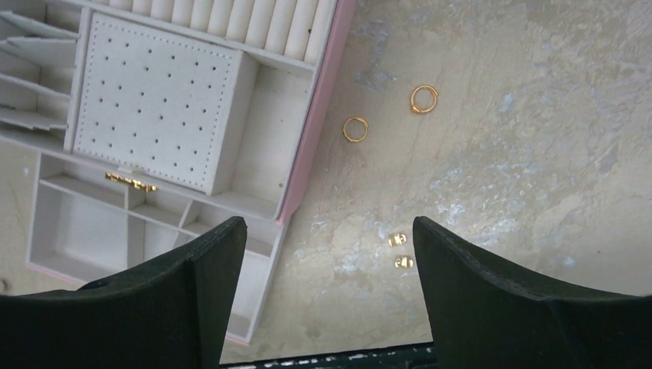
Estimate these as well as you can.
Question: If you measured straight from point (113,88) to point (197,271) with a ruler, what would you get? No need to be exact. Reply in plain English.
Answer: Around 0.19 m, point to point.

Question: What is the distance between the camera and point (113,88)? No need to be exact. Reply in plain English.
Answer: It's 0.22 m away.

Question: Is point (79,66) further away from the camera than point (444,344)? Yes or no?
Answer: Yes

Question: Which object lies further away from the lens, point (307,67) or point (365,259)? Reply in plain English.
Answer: Point (365,259) is further.

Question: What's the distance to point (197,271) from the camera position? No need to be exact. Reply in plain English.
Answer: Point (197,271) sits about 0.10 m away.

